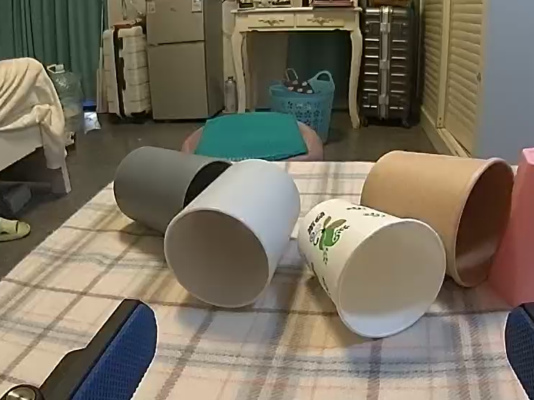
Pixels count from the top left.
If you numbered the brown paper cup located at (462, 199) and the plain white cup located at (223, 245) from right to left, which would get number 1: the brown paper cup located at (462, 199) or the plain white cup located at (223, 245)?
the brown paper cup

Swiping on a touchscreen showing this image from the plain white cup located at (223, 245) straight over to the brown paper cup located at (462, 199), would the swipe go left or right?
right

